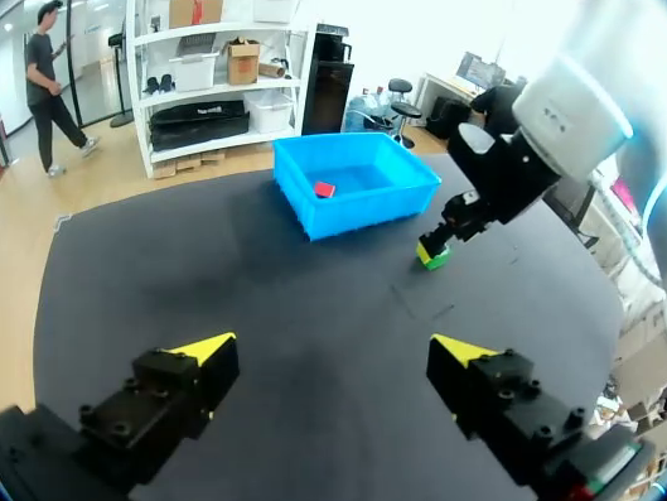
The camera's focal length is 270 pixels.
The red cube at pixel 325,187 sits 38 centimeters from the camera.
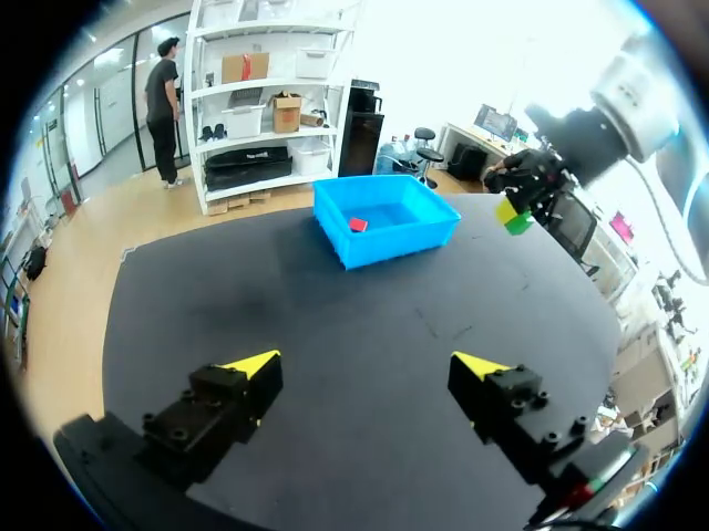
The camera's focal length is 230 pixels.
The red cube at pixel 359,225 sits 38 centimeters from the camera.
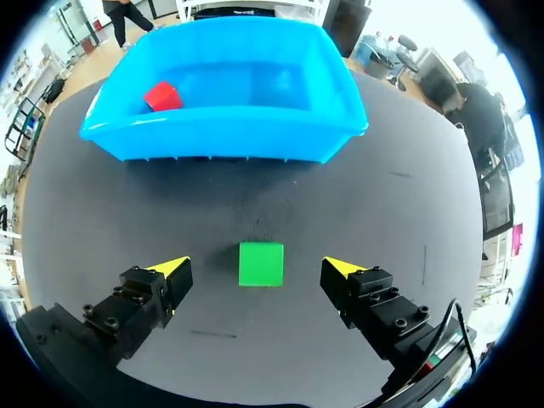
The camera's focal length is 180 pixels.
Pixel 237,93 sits 18 centimeters from the camera.
